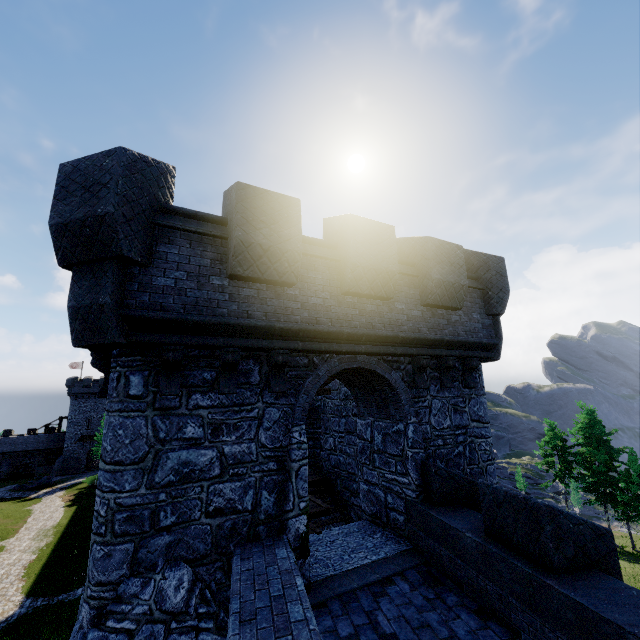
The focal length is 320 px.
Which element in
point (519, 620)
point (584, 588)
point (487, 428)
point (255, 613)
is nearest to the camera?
point (255, 613)

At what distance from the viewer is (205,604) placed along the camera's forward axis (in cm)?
515

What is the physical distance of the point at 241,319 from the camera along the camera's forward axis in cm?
603

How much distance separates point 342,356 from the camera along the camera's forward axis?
7465 millimetres

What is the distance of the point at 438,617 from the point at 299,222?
7.33m

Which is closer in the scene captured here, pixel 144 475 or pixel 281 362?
pixel 144 475

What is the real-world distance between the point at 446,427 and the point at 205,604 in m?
6.55

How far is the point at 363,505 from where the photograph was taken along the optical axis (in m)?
9.20

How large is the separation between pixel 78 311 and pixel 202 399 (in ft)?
8.05

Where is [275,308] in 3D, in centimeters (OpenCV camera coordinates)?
(-90, -23, 644)

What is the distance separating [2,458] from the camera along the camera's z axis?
187ft

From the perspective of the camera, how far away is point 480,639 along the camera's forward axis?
4.71 meters

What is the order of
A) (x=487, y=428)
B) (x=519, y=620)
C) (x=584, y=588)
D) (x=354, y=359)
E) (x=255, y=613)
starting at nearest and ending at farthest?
(x=255, y=613) < (x=584, y=588) < (x=519, y=620) < (x=354, y=359) < (x=487, y=428)

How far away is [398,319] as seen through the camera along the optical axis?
7992 mm

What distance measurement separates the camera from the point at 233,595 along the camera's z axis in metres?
4.24

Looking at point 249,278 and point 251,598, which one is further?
point 249,278

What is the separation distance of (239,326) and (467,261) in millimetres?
7785

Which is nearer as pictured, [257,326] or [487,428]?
[257,326]

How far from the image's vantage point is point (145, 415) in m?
5.41

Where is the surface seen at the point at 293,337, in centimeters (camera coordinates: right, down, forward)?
(-55, 36, 660)

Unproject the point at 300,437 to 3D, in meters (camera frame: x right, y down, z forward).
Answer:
(-0.39, 2.38, 6.48)

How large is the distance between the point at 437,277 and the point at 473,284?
2.12 meters

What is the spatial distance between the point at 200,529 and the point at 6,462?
77094mm
